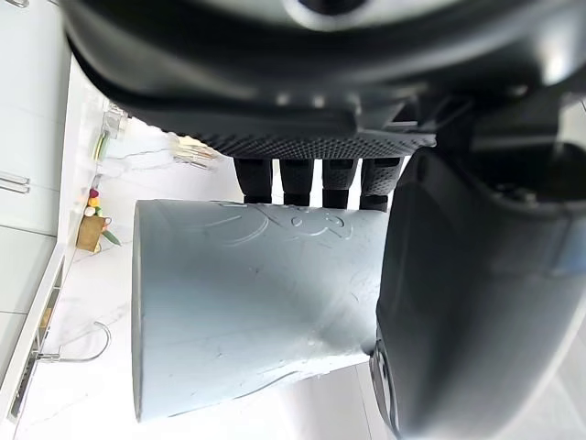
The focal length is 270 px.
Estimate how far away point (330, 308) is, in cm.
9.2
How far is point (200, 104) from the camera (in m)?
0.055
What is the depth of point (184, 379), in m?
0.074
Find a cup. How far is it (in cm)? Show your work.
Position in the image: (248, 303)
Endpoints: (254, 391), (261, 204)
Span in pixels = sqrt((261 - 254)^2 + (391 - 204)^2) = 187 px
Actual span: about 6.1 cm
Distance from the camera = focal length * actual span / span in pixels = 270 * 6.1 / 187 = 8.8 cm
